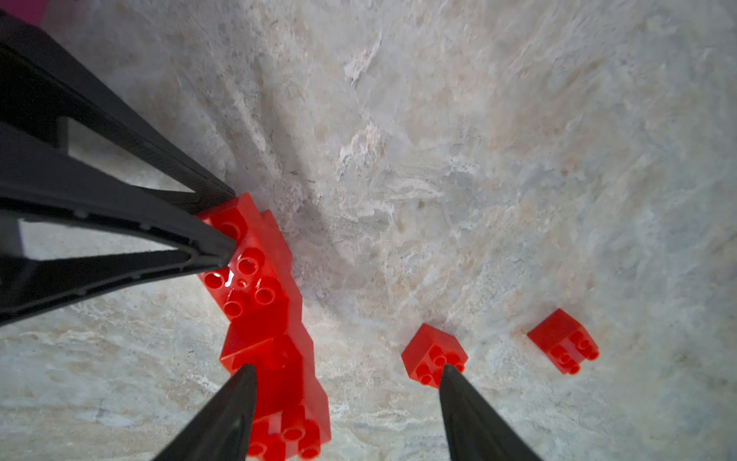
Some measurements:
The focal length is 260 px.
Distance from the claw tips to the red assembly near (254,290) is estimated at 5.8 cm.
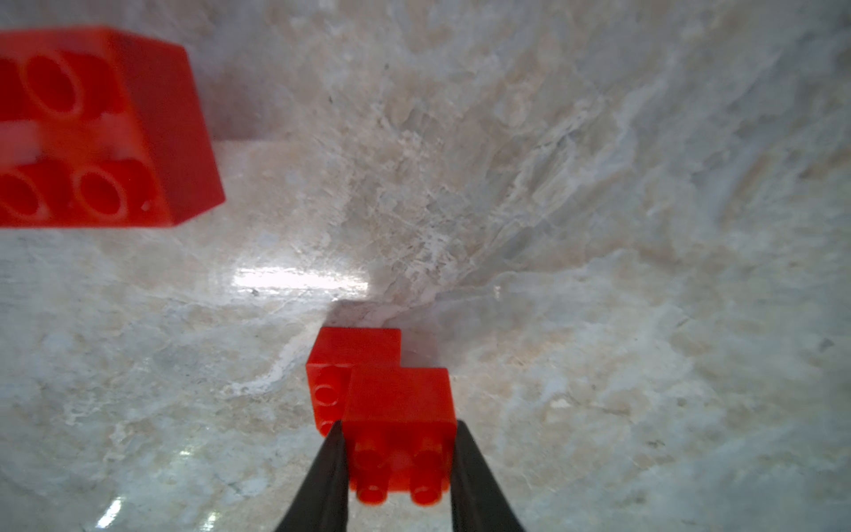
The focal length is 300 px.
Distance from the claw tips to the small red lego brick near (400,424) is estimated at 1.8 cm.
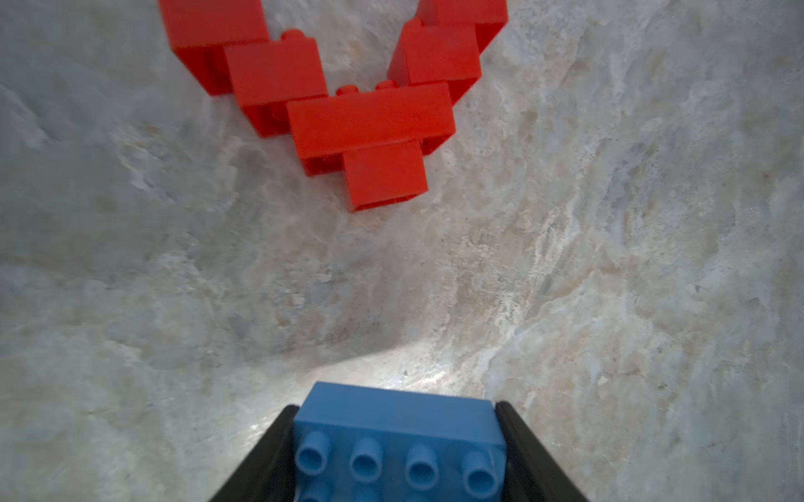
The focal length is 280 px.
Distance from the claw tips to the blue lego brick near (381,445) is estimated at 1.2 cm.
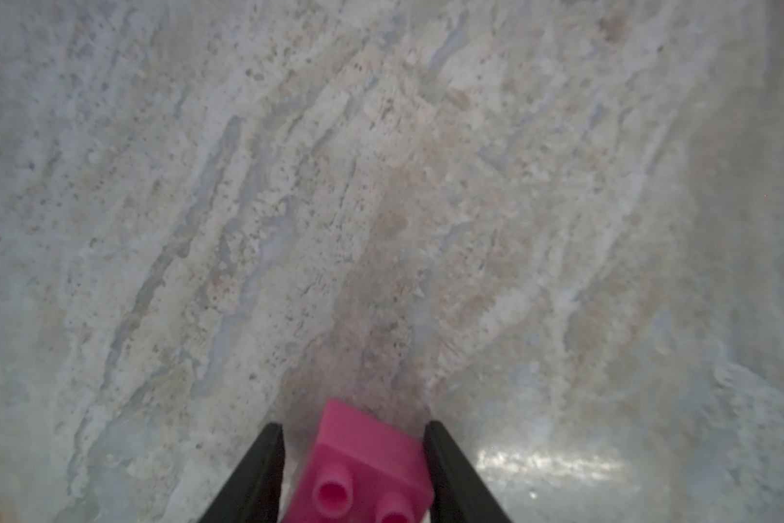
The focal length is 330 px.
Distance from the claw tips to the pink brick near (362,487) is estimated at 1.8 cm.
